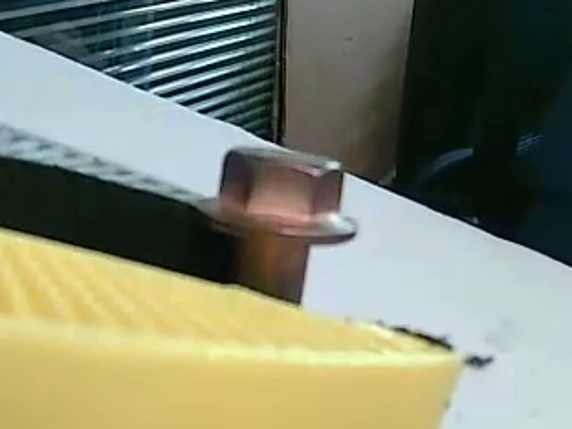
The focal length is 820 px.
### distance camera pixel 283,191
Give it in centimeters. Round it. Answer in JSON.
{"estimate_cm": 11}

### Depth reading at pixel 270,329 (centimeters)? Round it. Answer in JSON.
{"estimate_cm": 8}

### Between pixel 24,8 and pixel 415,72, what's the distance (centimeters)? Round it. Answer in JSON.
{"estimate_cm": 71}

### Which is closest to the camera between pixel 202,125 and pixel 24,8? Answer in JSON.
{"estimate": "pixel 202,125"}

